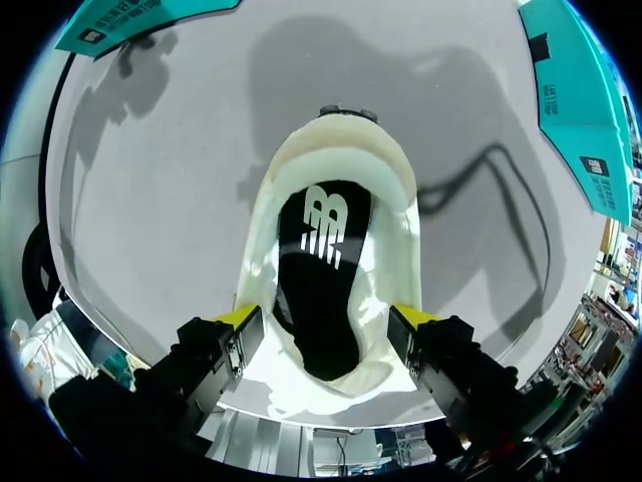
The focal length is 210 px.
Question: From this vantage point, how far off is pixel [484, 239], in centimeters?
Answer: 19 cm

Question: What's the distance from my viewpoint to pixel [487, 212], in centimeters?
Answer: 18 cm

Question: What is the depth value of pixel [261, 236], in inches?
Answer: 4 in

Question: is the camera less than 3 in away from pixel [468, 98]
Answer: No

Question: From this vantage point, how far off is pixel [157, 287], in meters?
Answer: 0.21 m

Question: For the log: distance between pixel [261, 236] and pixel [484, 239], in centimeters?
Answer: 22 cm

